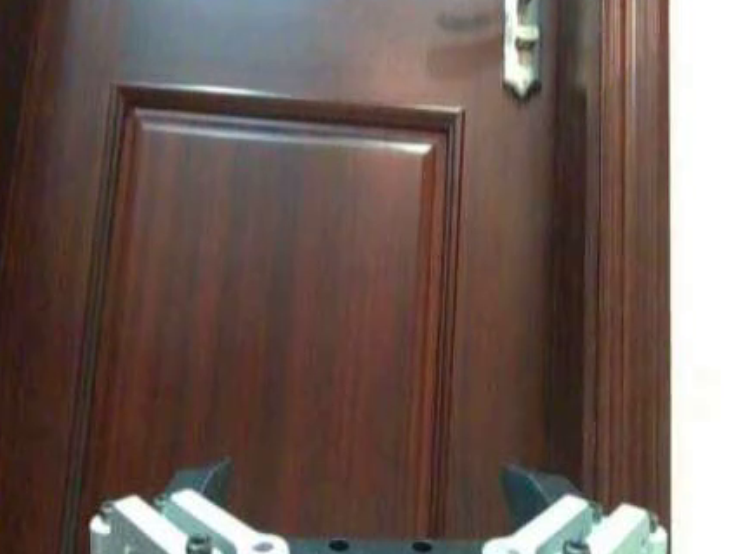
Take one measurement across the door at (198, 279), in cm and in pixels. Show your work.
True size ≈ 67.5 cm
Opposite edges: (0, 276), (550, 287)
Apparent size = √((550 − 0)² + (287 − 276)²) = 550 px
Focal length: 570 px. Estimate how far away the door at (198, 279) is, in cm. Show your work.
Distance from the camera = focal length × true size / apparent size = 570 × 67.5 / 550 = 70.0 cm
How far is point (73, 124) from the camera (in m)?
0.729
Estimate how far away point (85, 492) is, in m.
0.674
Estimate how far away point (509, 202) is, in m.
0.693
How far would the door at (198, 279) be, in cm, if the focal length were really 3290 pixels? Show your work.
Distance from the camera = focal length × true size / apparent size = 3290 × 67.5 / 550 = 403.8 cm
